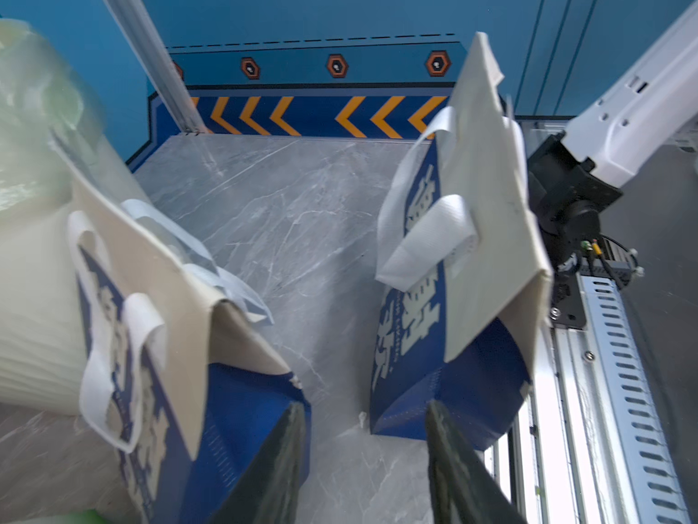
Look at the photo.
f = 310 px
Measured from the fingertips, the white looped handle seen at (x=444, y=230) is 4 inches away.
